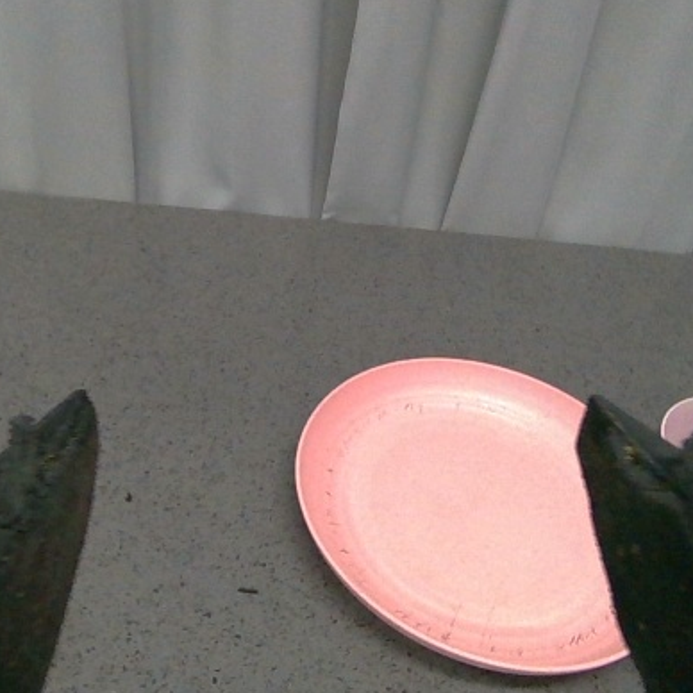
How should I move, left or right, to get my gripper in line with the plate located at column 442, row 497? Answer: Right.
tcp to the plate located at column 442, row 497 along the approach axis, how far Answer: 24.1 centimetres.
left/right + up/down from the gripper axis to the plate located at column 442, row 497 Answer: Right: 10.1 centimetres, down: 27.1 centimetres.
